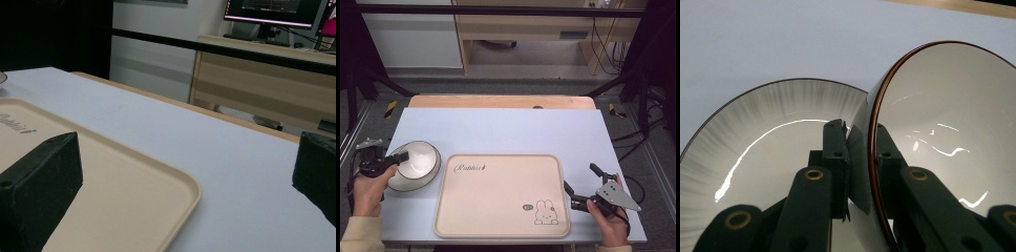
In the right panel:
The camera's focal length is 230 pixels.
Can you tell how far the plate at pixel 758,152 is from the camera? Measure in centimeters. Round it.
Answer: 16 centimetres.
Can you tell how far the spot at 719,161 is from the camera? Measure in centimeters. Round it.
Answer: 14 centimetres.
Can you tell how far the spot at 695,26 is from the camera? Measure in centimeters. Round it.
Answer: 21 centimetres.
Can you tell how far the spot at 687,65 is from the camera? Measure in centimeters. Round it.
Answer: 19 centimetres.
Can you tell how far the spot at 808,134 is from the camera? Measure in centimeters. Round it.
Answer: 18 centimetres.
